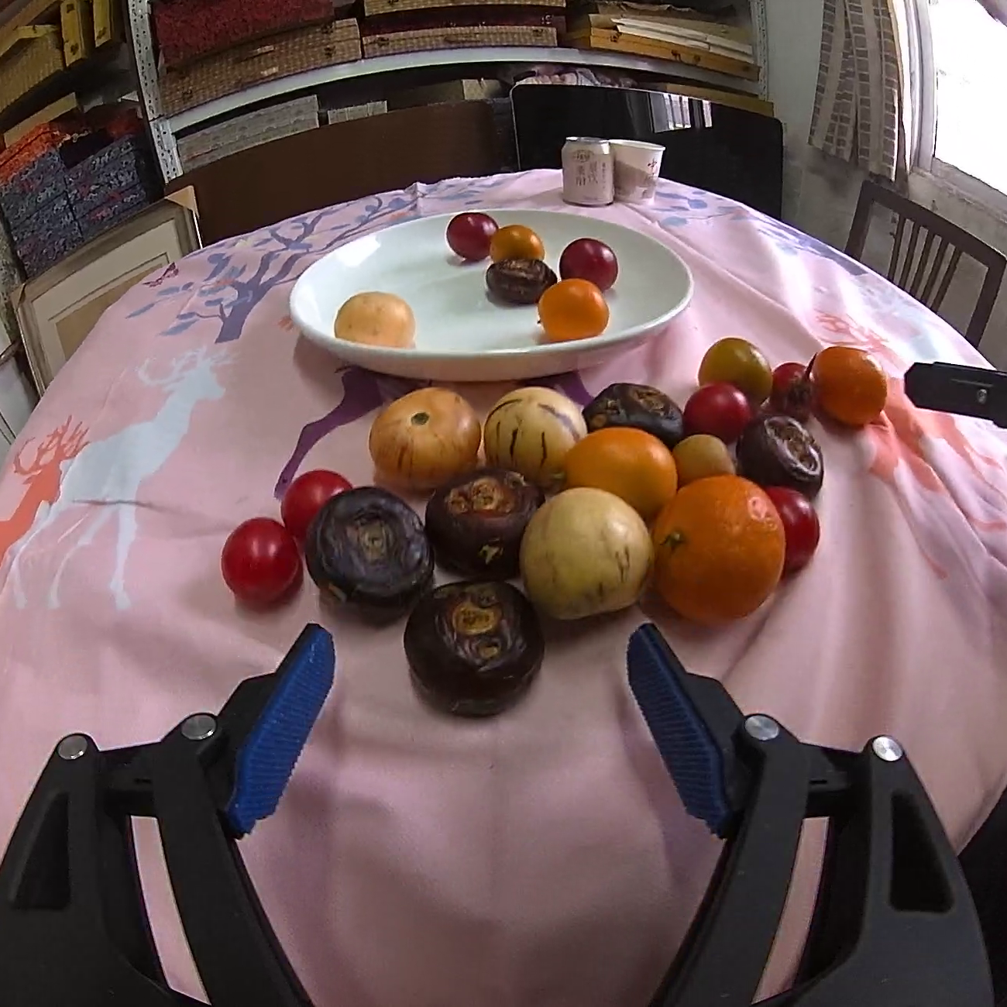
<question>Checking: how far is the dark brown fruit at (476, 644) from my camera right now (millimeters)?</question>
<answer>122</answer>
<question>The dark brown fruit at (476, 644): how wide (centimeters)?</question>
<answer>3.8</answer>
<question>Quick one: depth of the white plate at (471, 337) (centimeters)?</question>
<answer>25.9</answer>
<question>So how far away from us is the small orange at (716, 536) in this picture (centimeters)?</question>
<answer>11.9</answer>
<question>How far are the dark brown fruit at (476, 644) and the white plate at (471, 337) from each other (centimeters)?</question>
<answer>19.2</answer>
